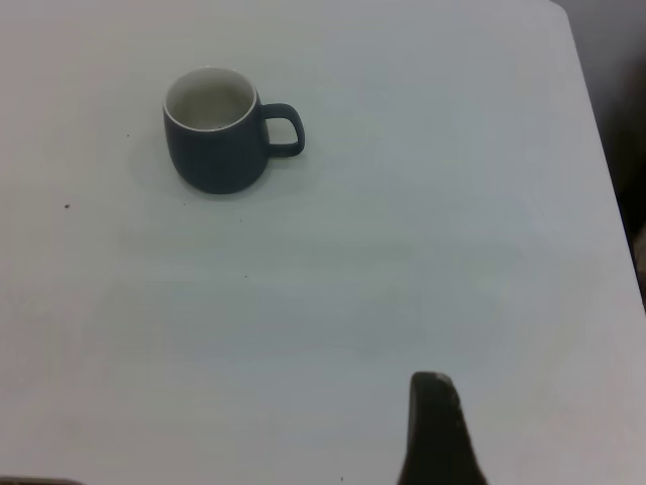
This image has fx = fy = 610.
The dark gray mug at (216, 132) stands 8.1 centimeters high.
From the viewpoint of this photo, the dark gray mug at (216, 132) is 50.9 centimeters away.
